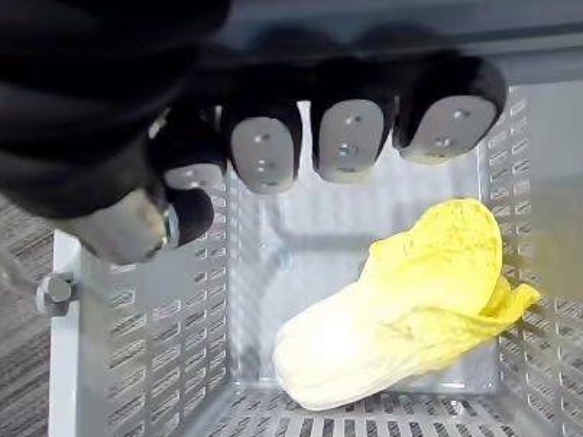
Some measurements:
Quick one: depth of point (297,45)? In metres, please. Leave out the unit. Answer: 0.080
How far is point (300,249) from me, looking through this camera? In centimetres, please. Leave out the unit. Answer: 37.4
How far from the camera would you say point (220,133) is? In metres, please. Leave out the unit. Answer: 0.095
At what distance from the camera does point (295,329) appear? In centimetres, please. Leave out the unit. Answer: 32.7
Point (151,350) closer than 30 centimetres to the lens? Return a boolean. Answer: True
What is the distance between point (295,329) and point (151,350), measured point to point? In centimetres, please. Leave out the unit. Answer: 11.7
